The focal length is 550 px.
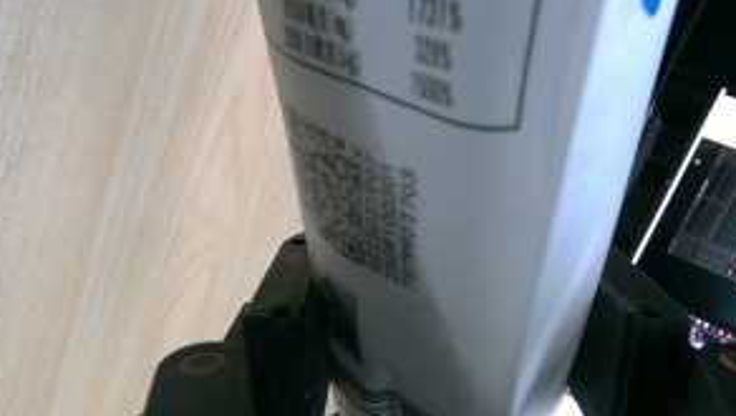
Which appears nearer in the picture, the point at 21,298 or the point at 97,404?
the point at 21,298

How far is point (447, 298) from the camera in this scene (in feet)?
0.219

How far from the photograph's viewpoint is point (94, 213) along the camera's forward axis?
0.687 ft

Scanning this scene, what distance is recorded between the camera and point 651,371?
0.239 ft

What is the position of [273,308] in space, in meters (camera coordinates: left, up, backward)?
(0.013, -0.015, -0.079)

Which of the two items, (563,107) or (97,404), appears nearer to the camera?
(563,107)

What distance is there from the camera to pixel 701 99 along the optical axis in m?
1.477

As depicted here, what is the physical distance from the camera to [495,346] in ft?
0.221

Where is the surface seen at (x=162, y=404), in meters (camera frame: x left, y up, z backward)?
(0.023, -0.022, -0.061)

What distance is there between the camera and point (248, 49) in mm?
243

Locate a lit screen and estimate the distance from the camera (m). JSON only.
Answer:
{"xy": [732, 200], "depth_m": 1.615}

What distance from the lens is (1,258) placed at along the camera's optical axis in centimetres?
18.6

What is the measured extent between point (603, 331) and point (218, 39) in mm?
194

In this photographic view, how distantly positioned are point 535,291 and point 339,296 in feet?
0.101

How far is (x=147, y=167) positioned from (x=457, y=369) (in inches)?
7.24

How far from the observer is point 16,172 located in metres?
0.179

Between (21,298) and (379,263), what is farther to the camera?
(21,298)

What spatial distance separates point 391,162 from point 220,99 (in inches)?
7.68
